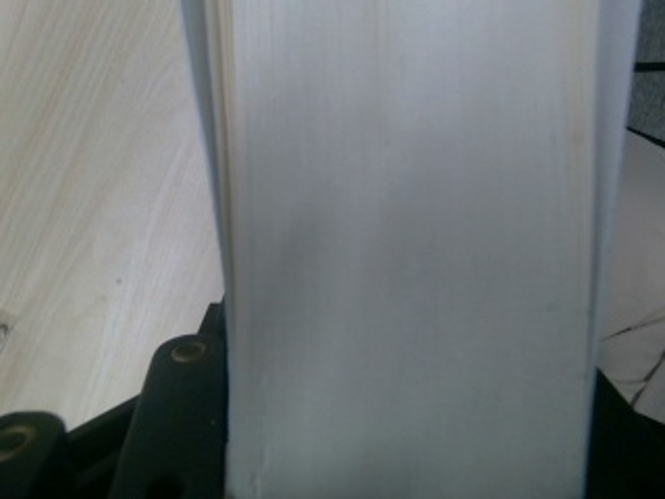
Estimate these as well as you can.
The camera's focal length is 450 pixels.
Need the farther of pixel (11, 273) and pixel (655, 200) from the camera.
Answer:
Pixel (655, 200)
Determine whether pixel (179, 231) is positioned at a distance of less than 18 centimetres from the camera.
Answer:
No
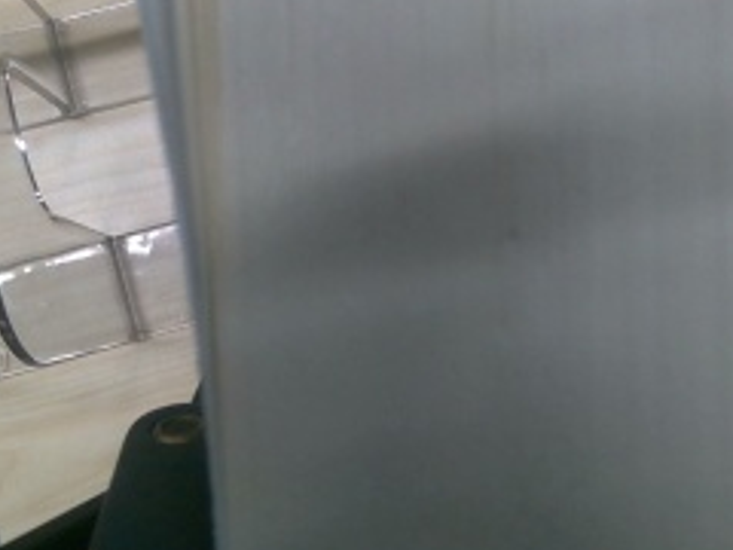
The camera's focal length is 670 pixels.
Determine whether pixel (126, 514) is positioned at a distance of less than 2.7 centimetres from the camera.
Answer:
No
